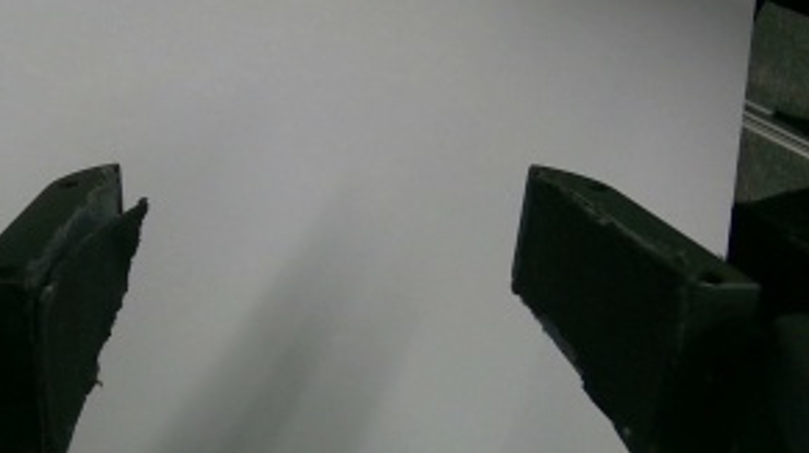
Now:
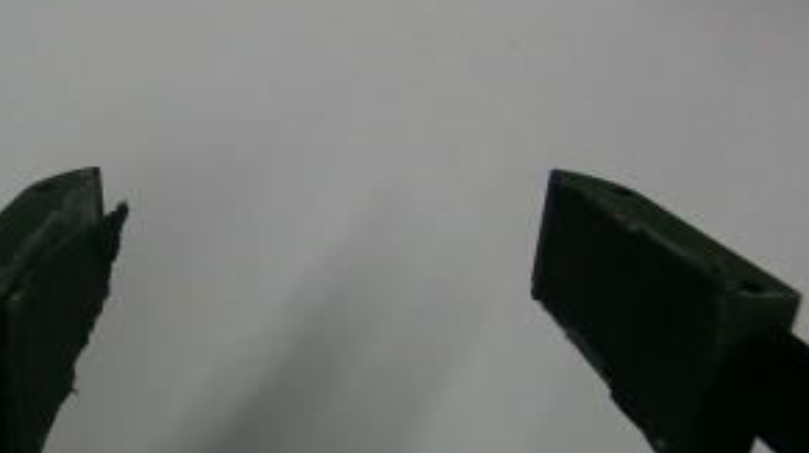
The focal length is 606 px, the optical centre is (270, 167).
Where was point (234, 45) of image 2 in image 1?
[129, 67]
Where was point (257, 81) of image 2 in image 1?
[153, 104]
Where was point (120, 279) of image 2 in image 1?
hidden
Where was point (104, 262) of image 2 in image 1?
on the gripper
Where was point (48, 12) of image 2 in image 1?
out of view
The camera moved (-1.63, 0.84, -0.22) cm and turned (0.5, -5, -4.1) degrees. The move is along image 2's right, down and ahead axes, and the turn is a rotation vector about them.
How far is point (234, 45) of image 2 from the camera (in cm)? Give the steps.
In image 1: (129, 67)
Lens distortion: small
With the camera's turn undone = (129, 67) rotated by (-0.5, 5, 4.1) degrees = (191, 66)
Parallax in x = 191 - 234 = -43 px
Pixels from centre = 191 - 270 = -79 px
Depth = (focal length · move right - pixels from centre · move ahead) / parallax = (606 · (-1.63) - (-79) · (-0.22)) / (-43) = (-987.78 - 17.38) / (-43) = -1005.16 / (-43) = 23.4 cm
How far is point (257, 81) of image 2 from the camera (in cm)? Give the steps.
In image 1: (153, 104)
Lens distortion: small
With the camera's turn undone = (153, 104) rotated by (-0.5, 5, 4.1) degrees = (212, 104)
Parallax in x = 212 - 257 = -45 px
Pixels from centre = 212 - 270 = -58 px
Depth = (focal length · move right - pixels from centre · move ahead) / parallax = (606 · (-1.63) - (-58) · (-0.22)) / (-45) = (-987.78 - 12.76) / (-45) = -1000.54 / (-45) = 22.2 cm
